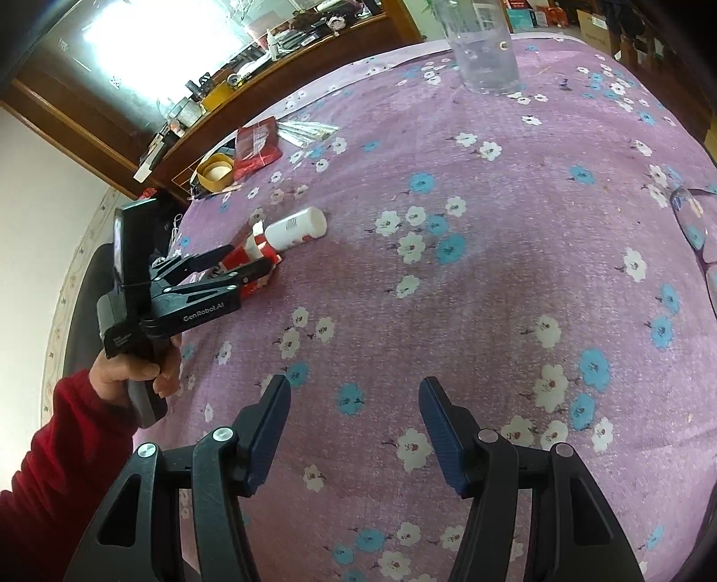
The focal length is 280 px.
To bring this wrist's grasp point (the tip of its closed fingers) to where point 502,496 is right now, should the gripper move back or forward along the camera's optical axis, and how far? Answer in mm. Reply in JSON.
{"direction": "back", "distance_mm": 81}

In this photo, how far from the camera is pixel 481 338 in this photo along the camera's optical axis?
160 millimetres

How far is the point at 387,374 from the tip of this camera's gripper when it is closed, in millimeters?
57

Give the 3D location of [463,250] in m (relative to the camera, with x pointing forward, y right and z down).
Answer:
(0.188, 0.081, -0.044)

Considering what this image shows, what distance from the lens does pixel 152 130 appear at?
82.8 centimetres

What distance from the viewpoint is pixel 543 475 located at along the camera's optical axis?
0.183ft

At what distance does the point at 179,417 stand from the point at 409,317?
30.5 cm

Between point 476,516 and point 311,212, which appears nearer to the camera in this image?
point 476,516

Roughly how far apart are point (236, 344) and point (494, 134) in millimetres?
343

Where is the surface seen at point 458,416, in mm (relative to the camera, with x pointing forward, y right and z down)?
(85, 36, 37)

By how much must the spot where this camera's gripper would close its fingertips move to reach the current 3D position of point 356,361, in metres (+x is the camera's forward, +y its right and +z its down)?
(0.067, 0.000, 0.001)

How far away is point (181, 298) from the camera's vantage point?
18.7cm

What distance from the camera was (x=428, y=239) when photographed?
20.6 centimetres

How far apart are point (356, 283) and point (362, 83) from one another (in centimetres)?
41.8

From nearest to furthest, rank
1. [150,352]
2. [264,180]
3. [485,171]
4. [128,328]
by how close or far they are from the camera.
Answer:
[128,328]
[150,352]
[485,171]
[264,180]

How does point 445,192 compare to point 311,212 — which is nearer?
point 445,192

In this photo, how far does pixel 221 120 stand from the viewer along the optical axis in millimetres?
641

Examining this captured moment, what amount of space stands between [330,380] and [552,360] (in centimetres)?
15.5

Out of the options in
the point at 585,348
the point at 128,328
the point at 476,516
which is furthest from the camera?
the point at 128,328

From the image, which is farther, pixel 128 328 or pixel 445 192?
pixel 445 192

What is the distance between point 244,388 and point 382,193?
22.7cm

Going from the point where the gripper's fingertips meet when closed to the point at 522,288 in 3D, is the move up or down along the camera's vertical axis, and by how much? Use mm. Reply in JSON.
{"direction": "up", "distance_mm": 50}

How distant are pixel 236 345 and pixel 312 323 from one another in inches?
3.82

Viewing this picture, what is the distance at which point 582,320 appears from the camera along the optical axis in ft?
0.42

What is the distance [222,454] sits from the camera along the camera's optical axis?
2.53 inches

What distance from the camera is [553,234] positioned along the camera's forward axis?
0.510ft

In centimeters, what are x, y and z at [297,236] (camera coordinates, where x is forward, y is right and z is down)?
(25.0, -5.3, -6.9)
